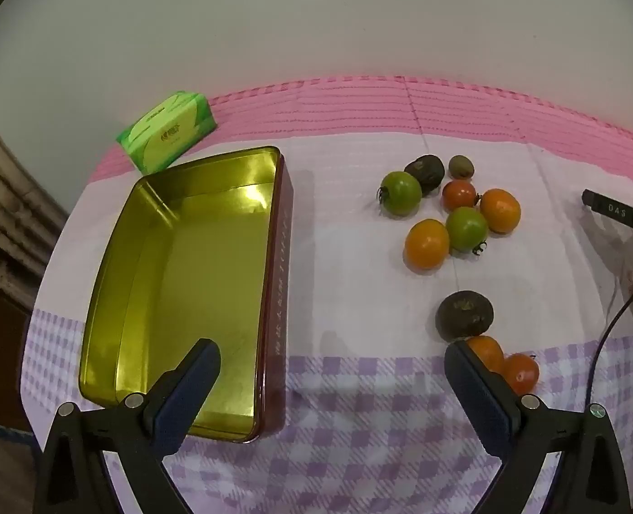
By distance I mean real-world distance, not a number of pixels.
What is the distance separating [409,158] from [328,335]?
19.8 centimetres

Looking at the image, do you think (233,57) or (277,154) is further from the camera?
(233,57)

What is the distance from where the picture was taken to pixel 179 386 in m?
0.075

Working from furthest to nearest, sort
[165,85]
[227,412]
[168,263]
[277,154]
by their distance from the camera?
[165,85] → [168,263] → [277,154] → [227,412]

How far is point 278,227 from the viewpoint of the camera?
20.3cm

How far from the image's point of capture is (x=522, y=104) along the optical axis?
303 millimetres

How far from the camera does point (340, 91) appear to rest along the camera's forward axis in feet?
1.155

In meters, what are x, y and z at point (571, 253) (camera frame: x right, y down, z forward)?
(0.245, -0.005, 0.186)

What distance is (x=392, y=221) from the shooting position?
9.27 inches

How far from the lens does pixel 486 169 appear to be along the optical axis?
9.84 inches

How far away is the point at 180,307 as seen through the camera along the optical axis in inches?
8.91

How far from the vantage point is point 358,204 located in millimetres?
251

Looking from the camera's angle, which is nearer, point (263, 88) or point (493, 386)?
point (493, 386)

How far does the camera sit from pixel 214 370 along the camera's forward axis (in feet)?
0.325

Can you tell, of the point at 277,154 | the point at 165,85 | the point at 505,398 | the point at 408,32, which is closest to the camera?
the point at 505,398

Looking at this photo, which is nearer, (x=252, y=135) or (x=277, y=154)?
(x=277, y=154)

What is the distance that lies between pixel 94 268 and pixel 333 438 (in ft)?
1.091

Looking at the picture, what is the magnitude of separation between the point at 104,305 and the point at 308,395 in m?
0.203

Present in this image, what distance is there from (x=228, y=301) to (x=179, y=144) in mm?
254

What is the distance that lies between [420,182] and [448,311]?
0.119m

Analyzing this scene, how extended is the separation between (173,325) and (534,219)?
0.355m

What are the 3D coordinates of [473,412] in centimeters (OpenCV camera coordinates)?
(5.4, 5.4, 7.5)

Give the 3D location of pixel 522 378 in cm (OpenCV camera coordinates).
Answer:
(13.3, 7.9, 13.3)
